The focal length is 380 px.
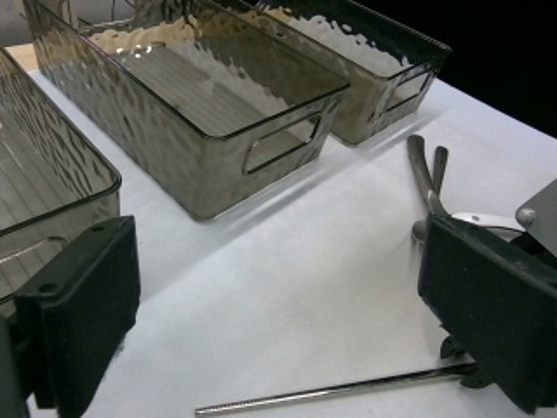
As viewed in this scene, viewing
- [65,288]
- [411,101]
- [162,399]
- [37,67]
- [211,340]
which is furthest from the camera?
[411,101]

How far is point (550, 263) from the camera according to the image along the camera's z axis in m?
0.200

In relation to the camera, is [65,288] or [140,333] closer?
[65,288]

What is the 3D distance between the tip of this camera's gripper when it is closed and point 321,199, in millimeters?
212

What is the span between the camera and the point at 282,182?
32.6 cm

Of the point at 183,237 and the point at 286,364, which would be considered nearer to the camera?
the point at 286,364

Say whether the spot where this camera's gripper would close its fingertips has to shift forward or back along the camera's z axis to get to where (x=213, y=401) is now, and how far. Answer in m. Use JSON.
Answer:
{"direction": "forward", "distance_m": 0.079}

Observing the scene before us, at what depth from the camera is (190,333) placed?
21.5 cm

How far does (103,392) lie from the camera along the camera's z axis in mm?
182

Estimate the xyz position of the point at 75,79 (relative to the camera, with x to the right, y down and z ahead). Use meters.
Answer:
(-0.172, -0.110, 0.307)

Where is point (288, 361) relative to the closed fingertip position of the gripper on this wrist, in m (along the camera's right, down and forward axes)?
(0.004, 0.080, 0.104)

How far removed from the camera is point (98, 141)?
30.6cm

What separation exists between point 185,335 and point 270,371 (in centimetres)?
5.2

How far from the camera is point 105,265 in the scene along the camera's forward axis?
0.075 meters

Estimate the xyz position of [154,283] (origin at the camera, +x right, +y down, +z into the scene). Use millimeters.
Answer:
(-78, 46, 231)

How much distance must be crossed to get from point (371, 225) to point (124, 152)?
0.695ft

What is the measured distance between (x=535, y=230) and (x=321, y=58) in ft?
0.788

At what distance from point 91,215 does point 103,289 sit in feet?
0.379

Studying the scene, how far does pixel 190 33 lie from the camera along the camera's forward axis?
412 mm

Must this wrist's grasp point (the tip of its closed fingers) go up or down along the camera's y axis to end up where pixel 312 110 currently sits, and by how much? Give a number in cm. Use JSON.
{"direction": "up", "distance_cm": 8.1}

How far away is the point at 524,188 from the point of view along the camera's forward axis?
0.406 m

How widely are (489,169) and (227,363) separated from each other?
0.353m

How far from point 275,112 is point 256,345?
0.236 meters

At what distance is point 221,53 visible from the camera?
0.391 metres

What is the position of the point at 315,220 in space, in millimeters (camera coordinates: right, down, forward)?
(29, 9, 303)

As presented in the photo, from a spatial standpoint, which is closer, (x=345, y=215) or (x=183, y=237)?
(x=183, y=237)

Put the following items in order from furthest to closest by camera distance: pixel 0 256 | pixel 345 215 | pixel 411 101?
pixel 411 101 → pixel 345 215 → pixel 0 256
